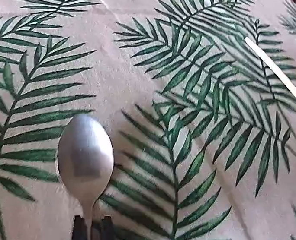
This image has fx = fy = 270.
Q1. Say the depth of the surface at (133, 165).
A1. About 5.7 in.

Q2. Tell me if the surface at (149, 59) is beyond 6 in from the camera. True or false?
A2. True.

Q3. Could you check which is nearer to the camera, the surface at (225, 228) or the surface at (188, 110)?
A3. The surface at (225, 228).

Q4. which one is more distant the surface at (102, 135) or the surface at (171, 44)
A4. The surface at (171, 44).

